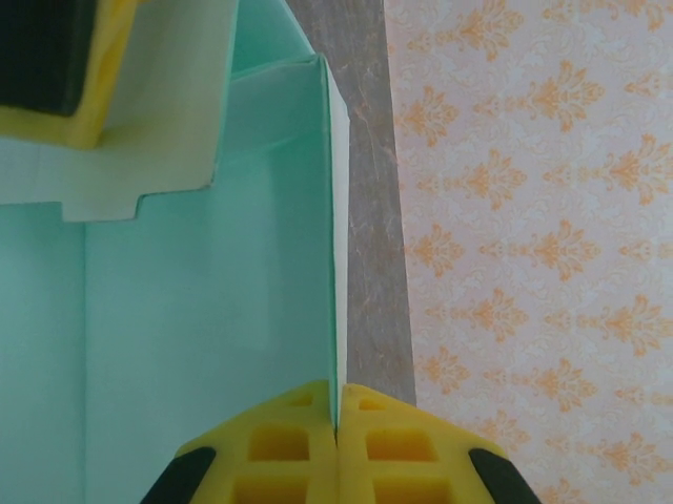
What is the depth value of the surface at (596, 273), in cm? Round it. 39 cm
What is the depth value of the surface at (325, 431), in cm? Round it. 7 cm
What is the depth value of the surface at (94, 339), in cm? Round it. 16 cm
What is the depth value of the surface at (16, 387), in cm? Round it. 14 cm
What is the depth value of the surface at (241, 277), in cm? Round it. 14 cm
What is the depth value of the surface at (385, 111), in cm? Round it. 41 cm
